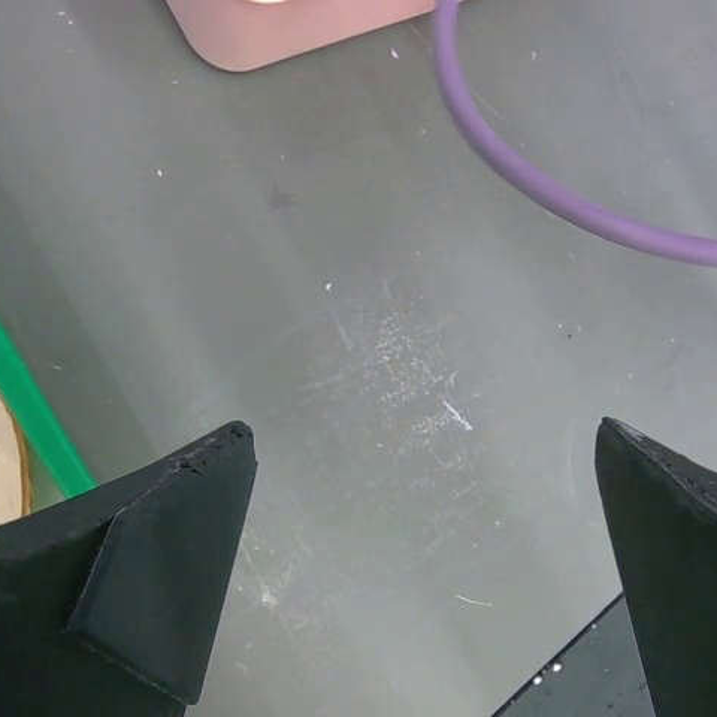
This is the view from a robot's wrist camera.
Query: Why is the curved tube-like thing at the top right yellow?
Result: It isn't yellow; it's purple.
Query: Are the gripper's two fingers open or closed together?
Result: They are open, with a wide gap between them.
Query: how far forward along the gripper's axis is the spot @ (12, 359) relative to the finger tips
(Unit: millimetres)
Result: 60mm
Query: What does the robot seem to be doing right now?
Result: Hovering over a surface with nothing gripped
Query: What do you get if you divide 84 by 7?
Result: 12
